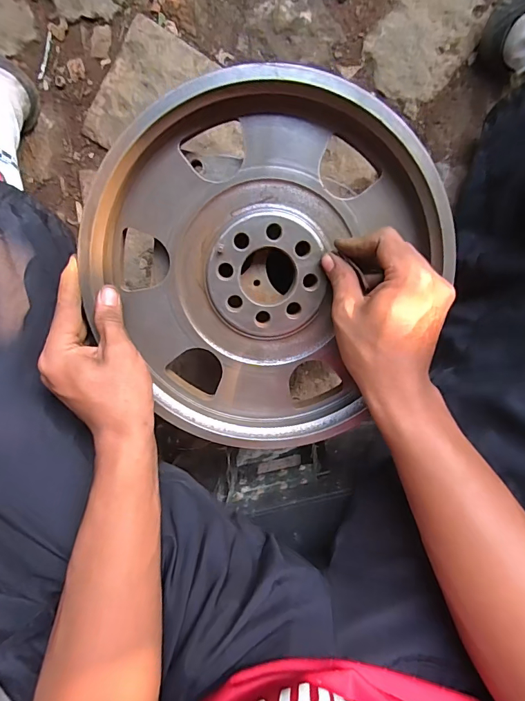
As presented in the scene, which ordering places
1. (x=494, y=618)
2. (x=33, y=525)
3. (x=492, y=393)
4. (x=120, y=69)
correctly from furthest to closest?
1. (x=120, y=69)
2. (x=492, y=393)
3. (x=33, y=525)
4. (x=494, y=618)

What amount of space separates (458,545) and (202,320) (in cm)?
26.6

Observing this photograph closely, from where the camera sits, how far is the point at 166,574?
1.100ft

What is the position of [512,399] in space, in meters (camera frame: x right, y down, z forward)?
(0.216, 0.042, 0.353)

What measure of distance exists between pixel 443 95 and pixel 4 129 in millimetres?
596

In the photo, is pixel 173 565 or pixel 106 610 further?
pixel 173 565

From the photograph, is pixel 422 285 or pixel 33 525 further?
pixel 33 525

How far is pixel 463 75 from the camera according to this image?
1.904ft

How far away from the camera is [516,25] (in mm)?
513

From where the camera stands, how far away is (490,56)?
560 millimetres

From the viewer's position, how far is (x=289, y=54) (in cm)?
57.7

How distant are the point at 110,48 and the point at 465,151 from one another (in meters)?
0.524

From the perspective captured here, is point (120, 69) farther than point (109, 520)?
Yes

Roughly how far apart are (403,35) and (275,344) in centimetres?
50.2

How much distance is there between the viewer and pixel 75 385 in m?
0.302

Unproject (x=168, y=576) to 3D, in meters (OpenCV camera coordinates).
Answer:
(-0.077, 0.185, 0.336)

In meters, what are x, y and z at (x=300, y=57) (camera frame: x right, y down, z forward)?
(0.053, -0.412, 0.575)

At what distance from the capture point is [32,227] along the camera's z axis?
18.16 inches

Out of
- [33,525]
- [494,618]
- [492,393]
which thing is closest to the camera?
[494,618]

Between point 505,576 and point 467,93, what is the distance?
62.3 centimetres

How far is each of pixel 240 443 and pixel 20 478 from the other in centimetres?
18.0

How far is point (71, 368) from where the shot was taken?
0.305 metres

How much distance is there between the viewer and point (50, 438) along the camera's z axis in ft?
1.115
